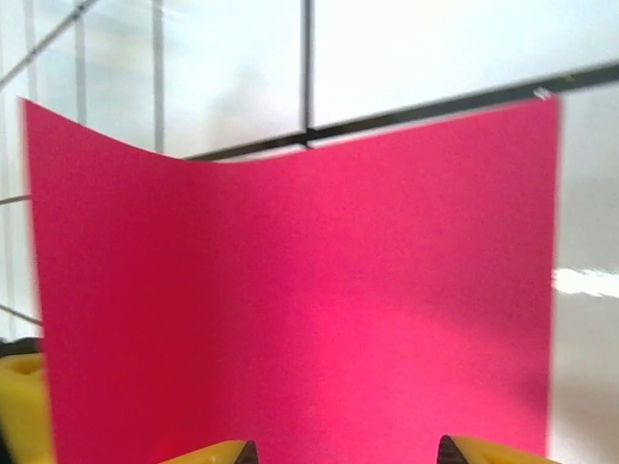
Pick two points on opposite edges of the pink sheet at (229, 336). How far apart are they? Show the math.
Physical size ≈ 13.0 cm
Edges: (45, 338), (549, 334)
Size in the image = sqrt((549 - 45)^2 + (338 - 334)^2) = 504 px
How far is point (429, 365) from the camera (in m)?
0.12
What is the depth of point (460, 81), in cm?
11.1
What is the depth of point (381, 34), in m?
0.13
